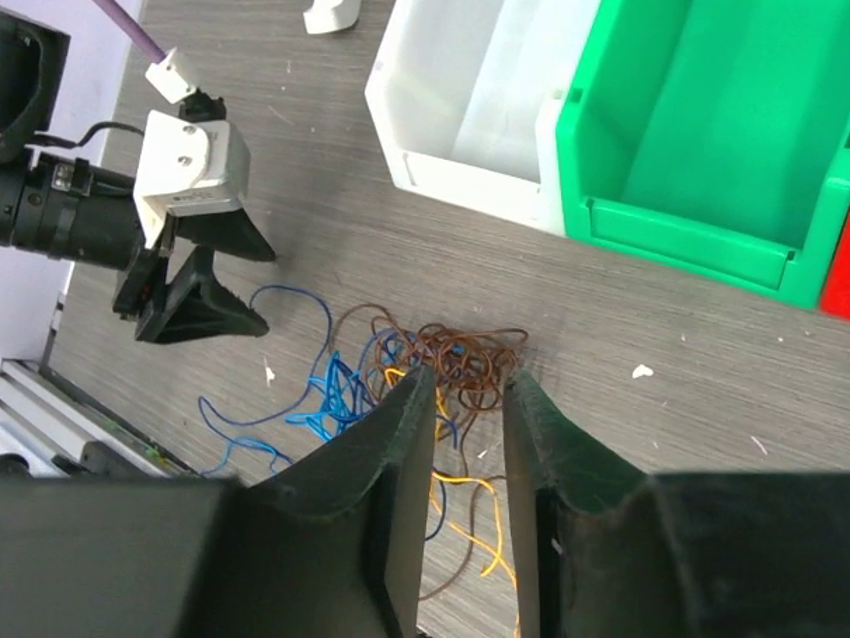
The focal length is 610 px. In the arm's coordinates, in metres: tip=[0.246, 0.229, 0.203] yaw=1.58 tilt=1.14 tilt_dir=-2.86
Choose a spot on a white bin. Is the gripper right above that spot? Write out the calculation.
White bin: at (491, 21)
Going straight down, the gripper lands at: (661, 404)
Error right in the picture: about -0.085 m
Error up in the picture: about 0.240 m
Picture right, in the arm's axes = (cos(yaw), sin(yaw)) = (cos(1.58), sin(1.58)) = (-0.009, 1.000)
Picture up, in the arm's axes = (-sin(yaw), cos(yaw)) = (-1.000, -0.009)
Move = error right * picture right + error up * picture up = -0.085 * (-0.009, 1.000) + 0.240 * (-1.000, -0.009) = (-0.239, -0.087) m
Target = tip + move = (0.246, 0.229) + (-0.239, -0.087) = (0.007, 0.142) m
Length of the move = sqrt((-0.239)^2 + (-0.087)^2) = 0.254 m
Lined up (within 0.02 m)? 0.254 >= 0.02, so no
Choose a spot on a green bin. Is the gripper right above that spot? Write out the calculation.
Green bin: at (739, 66)
Going straight down, the gripper lands at: (661, 404)
Error right in the picture: about 0.054 m
Error up in the picture: about 0.169 m
Picture right, in the arm's axes = (cos(yaw), sin(yaw)) = (cos(1.58), sin(1.58)) = (-0.009, 1.000)
Picture up, in the arm's axes = (-sin(yaw), cos(yaw)) = (-1.000, -0.009)
Move = error right * picture right + error up * picture up = 0.054 * (-0.009, 1.000) + 0.169 * (-1.000, -0.009) = (-0.169, 0.052) m
Target = tip + move = (0.246, 0.229) + (-0.169, 0.052) = (0.077, 0.281) m
Length of the move = sqrt((-0.169)^2 + 0.052^2) = 0.177 m
Lined up (within 0.02 m)? 0.177 >= 0.02, so no
